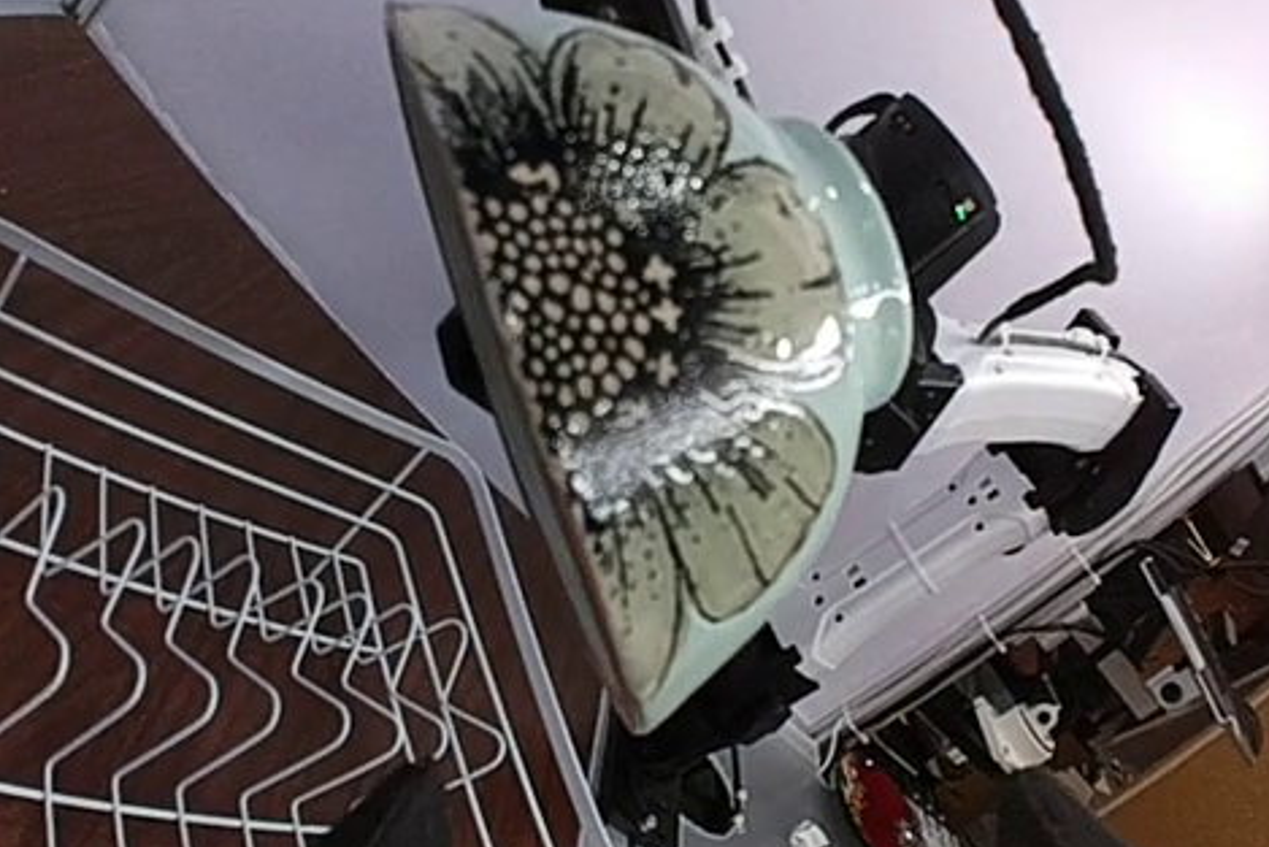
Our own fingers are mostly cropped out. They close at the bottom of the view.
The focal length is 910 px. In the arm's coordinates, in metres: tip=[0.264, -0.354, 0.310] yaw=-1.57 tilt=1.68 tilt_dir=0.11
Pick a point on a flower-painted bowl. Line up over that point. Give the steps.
Flower-painted bowl: at (675, 263)
Spot straight below the gripper: below the image
Offset right in the image ≈ -0.046 m
Offset up in the image ≈ 0.021 m
Image right, in the arm's axes = (cos(yaw), sin(yaw)) = (cos(-1.57), sin(-1.57)) = (0.001, -1.000)
Image up, in the arm's axes = (-sin(yaw), cos(yaw)) = (1.000, 0.001)
Move = offset right × image right + offset up × image up = -0.046 × (0.001, -1.000) + 0.021 × (1.000, 0.001) = (0.021, 0.046) m
New position = tip + move = (0.264, -0.354) + (0.021, 0.046) = (0.285, -0.308) m
Length of the move = √(0.021² + 0.046²) = 0.051 m
Lined up already (within 0.02 m)? 0.051 ≥ 0.02, so no
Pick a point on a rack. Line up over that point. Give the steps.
Rack: at (188, 591)
Spot straight below the gripper: below the image
Offset right in the image ≈ -0.072 m
Offset up in the image ≈ 0.257 m
Image right, in the arm's axes = (cos(yaw), sin(yaw)) = (cos(-1.57), sin(-1.57)) = (0.001, -1.000)
Image up, in the arm's axes = (-sin(yaw), cos(yaw)) = (1.000, 0.001)
Move = offset right × image right + offset up × image up = -0.072 × (0.001, -1.000) + 0.257 × (1.000, 0.001) = (0.257, 0.072) m
New position = tip + move = (0.264, -0.354) + (0.257, 0.072) = (0.521, -0.282) m
Length of the move = √(0.257² + 0.072²) = 0.267 m
Lined up already (within 0.02 m)? 0.267 ≥ 0.02, so no
